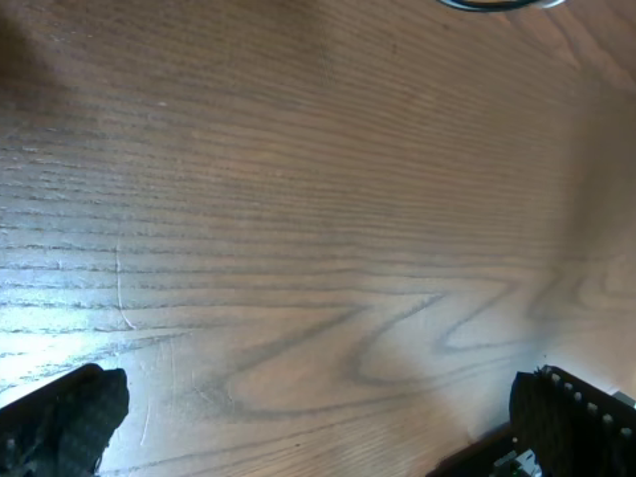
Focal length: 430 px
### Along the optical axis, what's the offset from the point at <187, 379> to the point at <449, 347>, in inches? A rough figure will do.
Approximately 6 inches.

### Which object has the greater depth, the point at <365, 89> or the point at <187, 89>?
The point at <365, 89> is deeper.

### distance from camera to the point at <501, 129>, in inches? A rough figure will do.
11 inches from the camera.

